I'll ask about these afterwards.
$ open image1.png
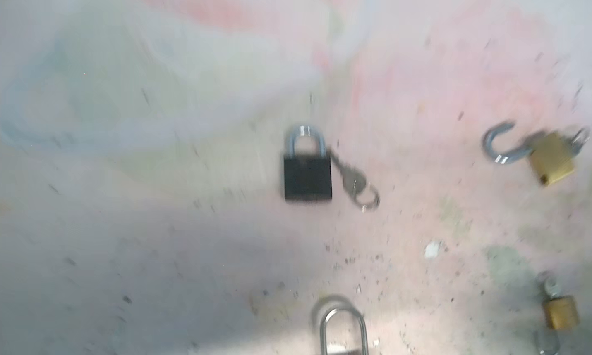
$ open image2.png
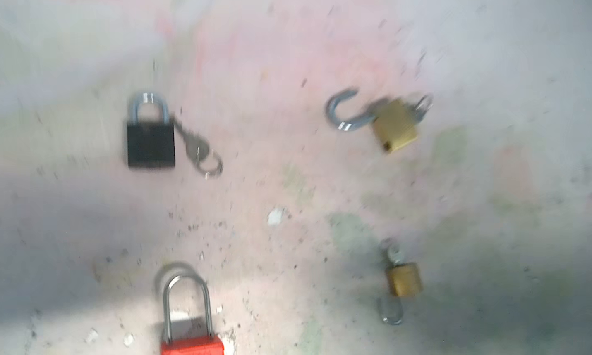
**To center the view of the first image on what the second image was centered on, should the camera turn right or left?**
Right.

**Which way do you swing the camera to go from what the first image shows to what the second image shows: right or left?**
Right.

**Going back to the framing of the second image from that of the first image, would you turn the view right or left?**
Right.

